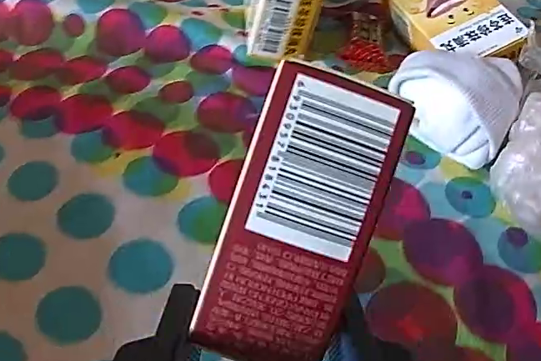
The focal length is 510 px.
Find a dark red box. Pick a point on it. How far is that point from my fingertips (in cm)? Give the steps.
Where the fingertips would meet: at (261, 295), depth ≈ 13.1 cm
Dark red box: at (328, 137), depth ≈ 9.2 cm
Ahead = object depth - fingertip depth = 9.2 - 13.1 = -3.9 cm
Right of the fingertips ≈ 1.2 cm
Down from the fingertips ≈ -3.9 cm
Straight-line distance = √(ahead² + right² + down²) = √((-3.9)² + 1.2² + (-3.9)²) = 5.6 cm
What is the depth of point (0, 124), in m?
0.23
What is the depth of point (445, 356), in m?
0.16
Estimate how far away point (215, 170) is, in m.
0.22
